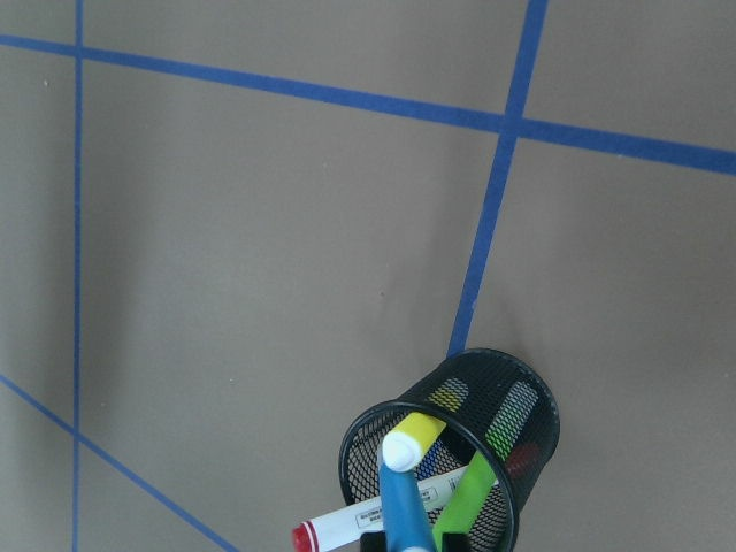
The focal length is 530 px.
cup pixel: x=543, y=405
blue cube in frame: no
